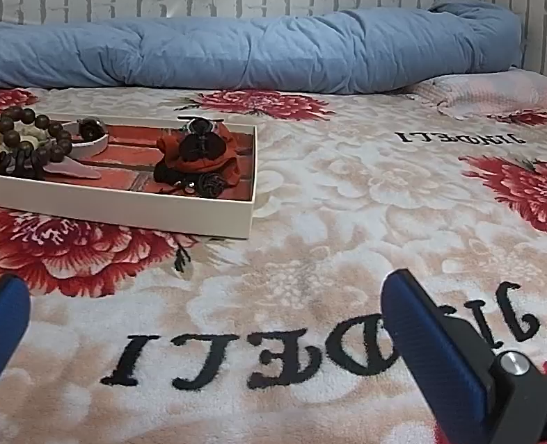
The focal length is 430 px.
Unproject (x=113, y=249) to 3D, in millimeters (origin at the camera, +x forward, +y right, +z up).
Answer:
(335, -130, -25)

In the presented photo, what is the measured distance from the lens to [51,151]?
41.9 centimetres

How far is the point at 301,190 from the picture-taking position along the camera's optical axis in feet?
1.48

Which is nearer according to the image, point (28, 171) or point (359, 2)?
point (28, 171)

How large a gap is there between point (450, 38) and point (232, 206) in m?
0.84

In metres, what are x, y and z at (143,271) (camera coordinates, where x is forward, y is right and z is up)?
(0.309, -0.095, -0.038)

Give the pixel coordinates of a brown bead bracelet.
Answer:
(28, 137)

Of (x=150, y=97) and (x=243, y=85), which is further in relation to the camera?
(x=243, y=85)

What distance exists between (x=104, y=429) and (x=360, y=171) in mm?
401

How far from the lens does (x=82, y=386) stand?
0.654ft

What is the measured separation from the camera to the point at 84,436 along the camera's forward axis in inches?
6.66

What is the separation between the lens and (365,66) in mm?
934

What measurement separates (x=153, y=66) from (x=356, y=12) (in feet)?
1.80

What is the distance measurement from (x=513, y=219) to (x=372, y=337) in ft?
0.86

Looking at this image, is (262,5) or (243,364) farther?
(262,5)

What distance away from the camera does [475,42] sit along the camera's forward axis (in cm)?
91.1

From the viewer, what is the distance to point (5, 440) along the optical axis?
152 millimetres

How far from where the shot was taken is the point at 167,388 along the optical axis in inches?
8.34
